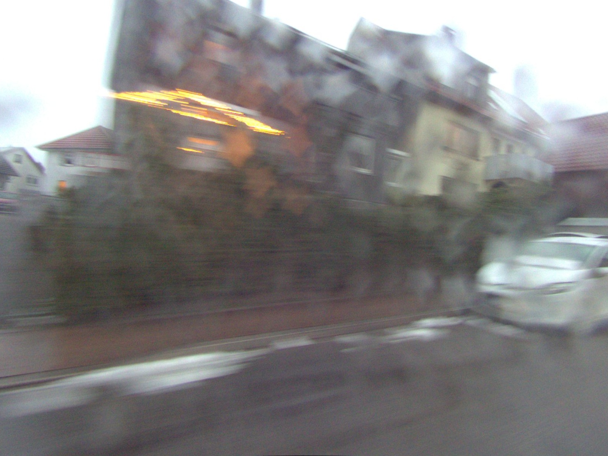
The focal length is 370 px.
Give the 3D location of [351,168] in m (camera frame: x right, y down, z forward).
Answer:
(1.52, -1.85, 12.04)

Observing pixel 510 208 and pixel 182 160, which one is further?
pixel 510 208

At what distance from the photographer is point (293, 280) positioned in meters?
6.82

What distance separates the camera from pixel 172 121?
614cm

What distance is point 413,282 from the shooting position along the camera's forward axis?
8.57 m

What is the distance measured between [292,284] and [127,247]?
9.42 ft

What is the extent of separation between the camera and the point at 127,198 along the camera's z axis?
566cm

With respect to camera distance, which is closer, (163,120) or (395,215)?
(163,120)

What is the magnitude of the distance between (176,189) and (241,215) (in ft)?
3.61

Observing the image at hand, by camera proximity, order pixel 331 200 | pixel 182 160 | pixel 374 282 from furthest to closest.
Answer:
pixel 374 282, pixel 331 200, pixel 182 160

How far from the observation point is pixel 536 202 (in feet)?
37.3

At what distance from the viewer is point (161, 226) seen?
5.66 metres

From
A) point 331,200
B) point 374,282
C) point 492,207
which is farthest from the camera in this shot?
point 492,207

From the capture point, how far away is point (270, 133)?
704 centimetres

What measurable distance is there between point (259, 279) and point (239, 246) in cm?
67

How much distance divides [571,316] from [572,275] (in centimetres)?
59

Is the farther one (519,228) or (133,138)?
(519,228)

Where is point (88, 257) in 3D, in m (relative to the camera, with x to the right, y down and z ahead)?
(-2.87, 0.38, 5.00)

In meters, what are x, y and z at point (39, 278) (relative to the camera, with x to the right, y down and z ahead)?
(-3.42, 0.63, 4.87)

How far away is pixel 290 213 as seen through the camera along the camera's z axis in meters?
6.85

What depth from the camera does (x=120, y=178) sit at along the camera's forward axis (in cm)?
572

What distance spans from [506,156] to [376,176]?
9116mm

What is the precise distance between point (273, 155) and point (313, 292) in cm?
258
